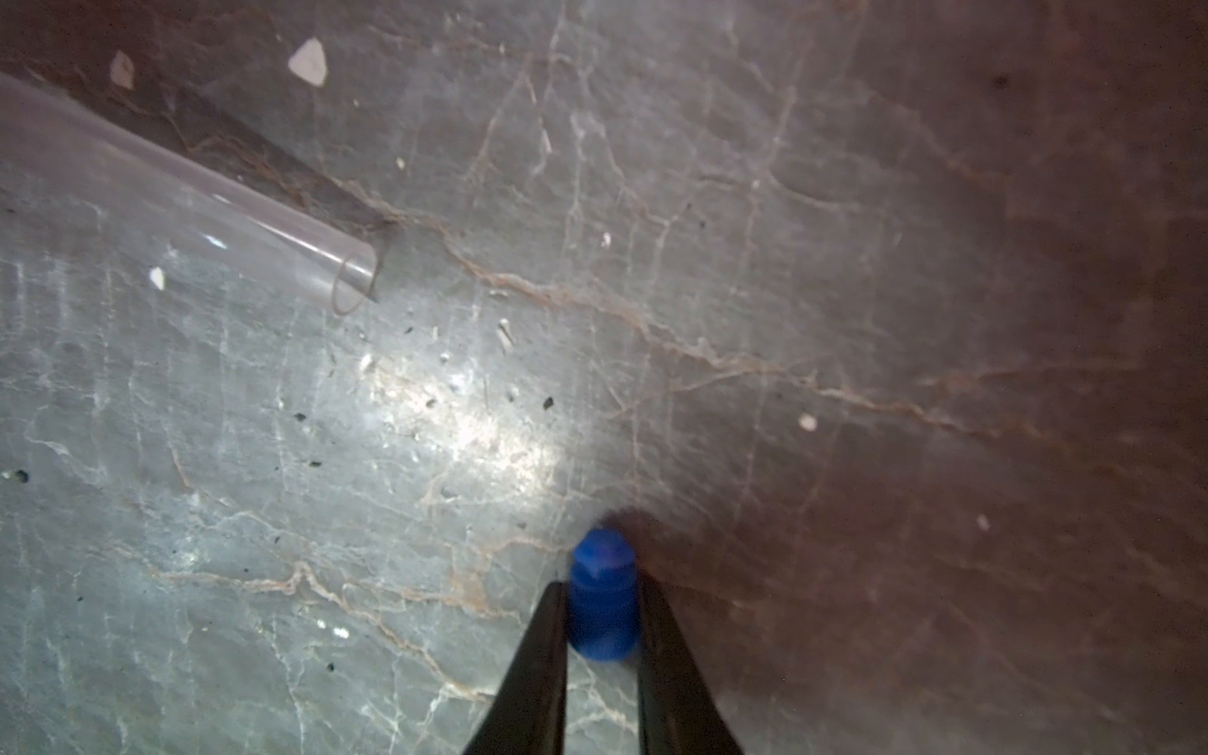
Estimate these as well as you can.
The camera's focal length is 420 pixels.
Check whether the width of the blue stopper is under 0.03 metres. Write 1 for yes and 0 for no. 1
